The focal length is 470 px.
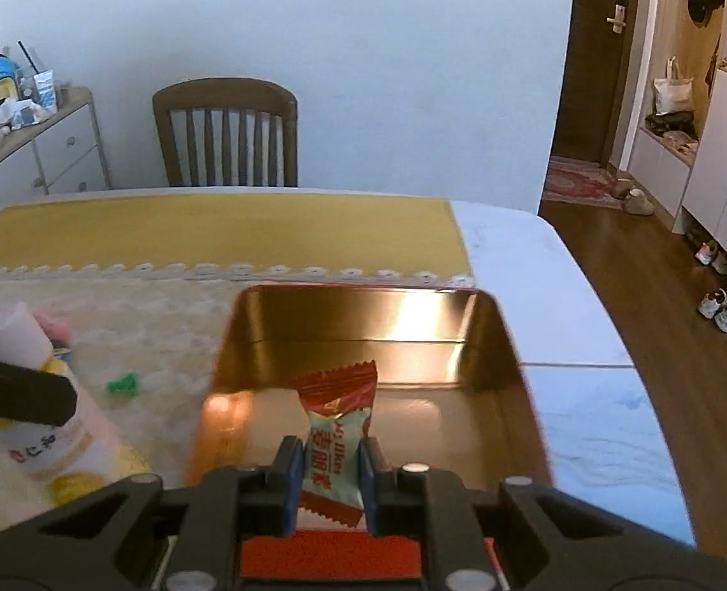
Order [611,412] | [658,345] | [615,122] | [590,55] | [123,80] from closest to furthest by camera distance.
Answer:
[611,412] → [123,80] → [658,345] → [590,55] → [615,122]

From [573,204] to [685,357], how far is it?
1.154 m

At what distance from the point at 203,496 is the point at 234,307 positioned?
0.240m

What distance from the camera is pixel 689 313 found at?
1.659m

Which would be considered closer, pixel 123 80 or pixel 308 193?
pixel 308 193

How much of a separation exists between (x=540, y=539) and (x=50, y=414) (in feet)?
0.442

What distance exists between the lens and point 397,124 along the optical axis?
1202 mm

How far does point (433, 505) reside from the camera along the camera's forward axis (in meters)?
0.079

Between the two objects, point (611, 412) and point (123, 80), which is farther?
point (123, 80)

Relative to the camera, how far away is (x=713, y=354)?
146.4 centimetres

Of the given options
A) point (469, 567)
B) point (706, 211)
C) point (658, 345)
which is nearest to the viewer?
point (469, 567)

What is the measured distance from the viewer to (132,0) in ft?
3.121

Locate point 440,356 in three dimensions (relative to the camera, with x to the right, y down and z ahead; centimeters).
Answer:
(5.9, 4.6, 35.8)

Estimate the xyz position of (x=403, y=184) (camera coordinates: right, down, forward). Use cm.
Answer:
(11.2, -31.2, 130.8)

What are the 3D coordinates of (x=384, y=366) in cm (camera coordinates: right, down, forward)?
(1.6, 5.3, 35.7)

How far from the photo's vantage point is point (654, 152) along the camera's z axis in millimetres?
2333

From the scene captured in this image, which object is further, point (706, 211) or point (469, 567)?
point (706, 211)

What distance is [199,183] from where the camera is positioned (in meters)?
1.266

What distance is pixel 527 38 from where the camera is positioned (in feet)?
3.422

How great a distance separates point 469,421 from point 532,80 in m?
1.097

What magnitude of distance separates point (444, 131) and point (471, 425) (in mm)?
1050

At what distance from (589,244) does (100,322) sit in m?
2.123

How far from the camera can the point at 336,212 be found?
0.545 m
